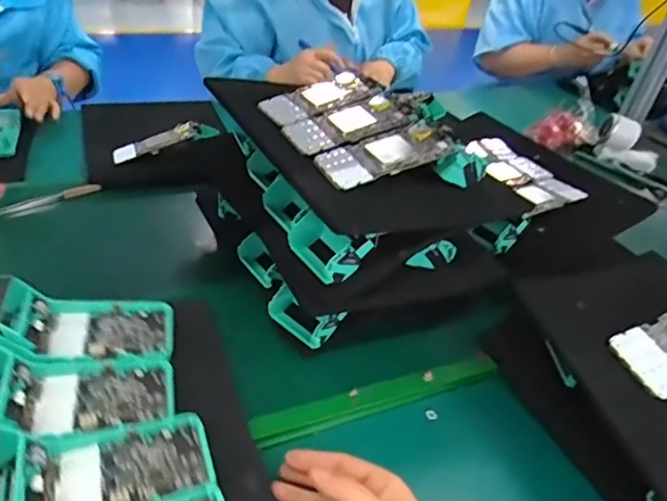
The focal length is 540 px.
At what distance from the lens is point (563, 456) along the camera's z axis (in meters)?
0.548

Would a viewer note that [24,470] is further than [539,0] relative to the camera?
No

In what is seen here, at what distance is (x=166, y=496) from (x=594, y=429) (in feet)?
1.225

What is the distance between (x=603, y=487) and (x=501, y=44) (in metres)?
1.271

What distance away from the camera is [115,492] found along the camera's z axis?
389 millimetres

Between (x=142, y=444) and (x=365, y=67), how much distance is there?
35.57 inches

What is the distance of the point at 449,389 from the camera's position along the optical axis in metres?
0.583

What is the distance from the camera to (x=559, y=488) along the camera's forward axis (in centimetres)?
53.5

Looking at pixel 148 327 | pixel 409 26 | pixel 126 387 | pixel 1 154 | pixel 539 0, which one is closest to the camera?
pixel 126 387

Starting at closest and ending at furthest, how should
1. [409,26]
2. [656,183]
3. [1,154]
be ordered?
[1,154], [656,183], [409,26]

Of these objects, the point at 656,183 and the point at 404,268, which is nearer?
the point at 404,268

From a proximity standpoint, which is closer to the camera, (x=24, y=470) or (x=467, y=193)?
(x=24, y=470)

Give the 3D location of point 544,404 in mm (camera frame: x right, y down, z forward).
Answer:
(209, 153, 554)

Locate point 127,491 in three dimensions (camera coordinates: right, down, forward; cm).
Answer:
(-15.3, 17.9, 39.1)

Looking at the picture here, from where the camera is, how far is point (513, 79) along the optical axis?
154.2 centimetres

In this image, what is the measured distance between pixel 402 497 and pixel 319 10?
0.996 metres

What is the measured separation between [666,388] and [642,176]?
673 millimetres

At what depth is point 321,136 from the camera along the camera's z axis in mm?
566

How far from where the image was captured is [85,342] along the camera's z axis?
1.653 feet

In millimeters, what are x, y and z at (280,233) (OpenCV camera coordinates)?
(-55, -18, 556)

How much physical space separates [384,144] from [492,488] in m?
0.364

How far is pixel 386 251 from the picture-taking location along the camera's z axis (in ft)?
1.663

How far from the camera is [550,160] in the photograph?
2.702 feet
